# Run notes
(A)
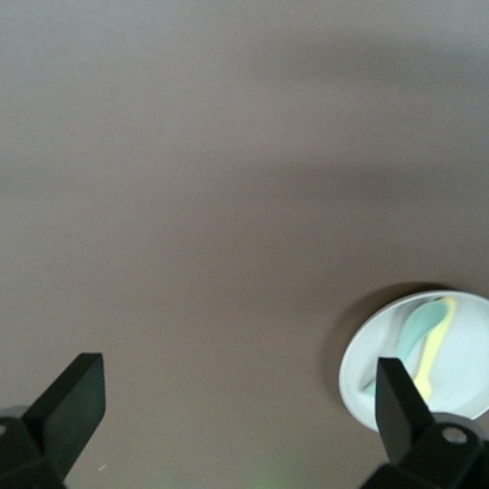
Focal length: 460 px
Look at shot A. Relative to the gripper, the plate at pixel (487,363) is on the right.
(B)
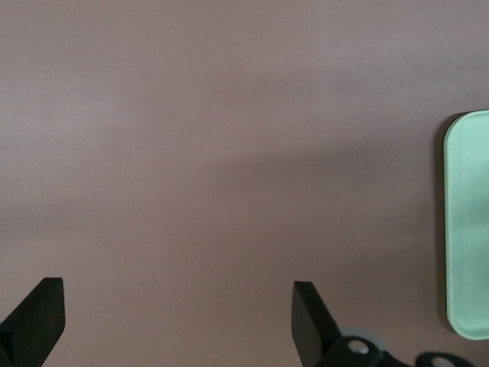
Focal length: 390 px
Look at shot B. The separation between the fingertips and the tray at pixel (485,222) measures 43 centimeters.
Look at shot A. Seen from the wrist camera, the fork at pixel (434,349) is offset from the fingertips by 19 centimeters right.
